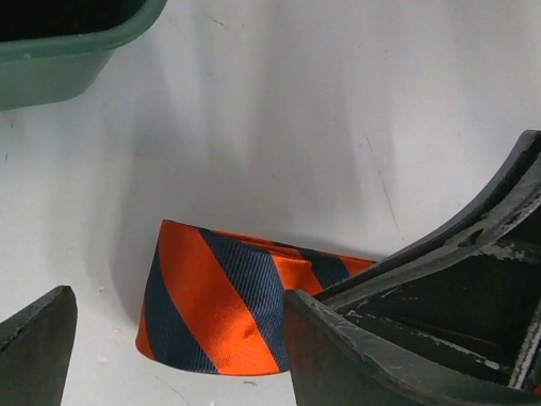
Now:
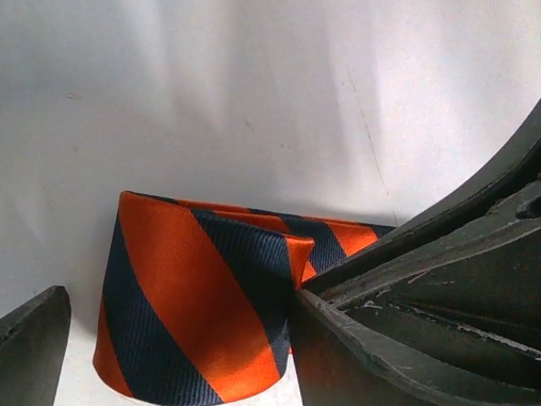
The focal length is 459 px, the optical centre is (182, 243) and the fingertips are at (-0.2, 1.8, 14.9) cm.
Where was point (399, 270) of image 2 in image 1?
[374, 285]
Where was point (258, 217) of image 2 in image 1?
[277, 248]
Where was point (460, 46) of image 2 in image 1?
[481, 117]
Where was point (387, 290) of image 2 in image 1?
[365, 302]
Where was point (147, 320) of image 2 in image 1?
[172, 314]
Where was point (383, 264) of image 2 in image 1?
[365, 282]
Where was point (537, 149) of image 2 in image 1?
[492, 197]
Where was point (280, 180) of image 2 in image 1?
[298, 221]
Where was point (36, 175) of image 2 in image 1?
[106, 207]
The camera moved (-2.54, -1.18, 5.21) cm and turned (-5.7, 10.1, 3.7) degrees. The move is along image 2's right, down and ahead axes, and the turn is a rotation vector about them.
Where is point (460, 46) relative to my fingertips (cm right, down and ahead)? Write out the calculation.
Match in image 1: (481, 117)
Lens distortion: small
With the camera's turn undone = (481, 117) rotated by (5.7, -10.1, -3.7) degrees = (375, 65)
Parallax in x = 375 - 460 = -85 px
Pixels from centre = 375 - 182 = 193 px
Depth = (focal length * move right - pixels from centre * move ahead) / parallax = (459 * (-2.54) - 193 * 5.21) / (-85) = (-1165.86 - 1005.53) / (-85) = -2171.39 / (-85) = 25.5 cm
Right of the camera ~ 15.6 cm
Down from the camera ~ -11.2 cm
Offset = (right, down, depth) - fingertips = (15.6, -11.2, 25.5) - (-0.2, 1.8, 14.9) = (15.8, -13.0, 10.6) cm
Would closing now pinch that exact spot? no
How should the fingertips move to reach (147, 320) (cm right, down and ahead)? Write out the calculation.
Match in image 1: (172, 314)
Lens distortion: small
With the camera's turn undone = (172, 314) rotated by (5.7, -10.1, -3.7) degrees = (94, 272)
Parallax in x = 94 - 147 = -53 px
Pixels from centre = 94 - 182 = -88 px
Depth = (focal length * move right - pixels from centre * move ahead) / parallax = (459 * (-2.54) - (-88) * 5.21) / (-53) = (-1165.86 - (-458.48)) / (-53) = -707.38 / (-53) = 13.3 cm
Right of the camera = (x - centre x) * depth / focal length = (147 - 182) * 13.3 / 459 = -1.0 cm
Down from the camera = (y - centre y) * depth / focal length = (320 - 243) * 13.3 / 459 = 2.2 cm
Offset = (right, down, depth) - fingertips = (-1.0, 2.2, 13.3) - (-0.2, 1.8, 14.9) = (-0.8, 0.4, -1.6) cm
Would closing now pinch that exact spot? yes
